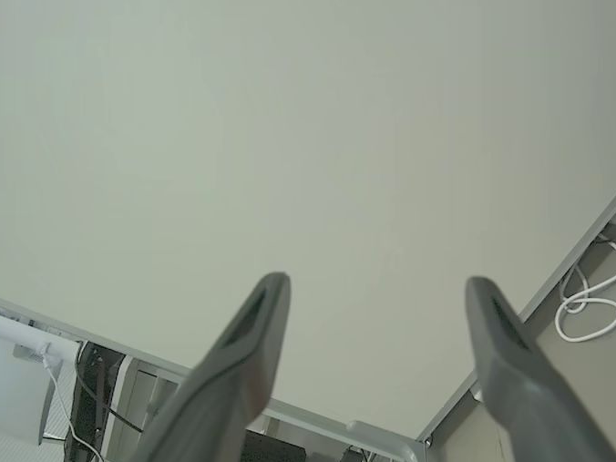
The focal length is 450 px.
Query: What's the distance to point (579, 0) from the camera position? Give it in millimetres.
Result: 572 millimetres
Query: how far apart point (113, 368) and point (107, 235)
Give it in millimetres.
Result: 460 millimetres
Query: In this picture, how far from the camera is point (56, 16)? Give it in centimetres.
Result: 70.3 centimetres
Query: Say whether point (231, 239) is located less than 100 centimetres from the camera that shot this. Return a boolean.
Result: true
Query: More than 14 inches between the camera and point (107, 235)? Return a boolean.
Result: true
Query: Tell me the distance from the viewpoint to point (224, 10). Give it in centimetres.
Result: 66.0 centimetres
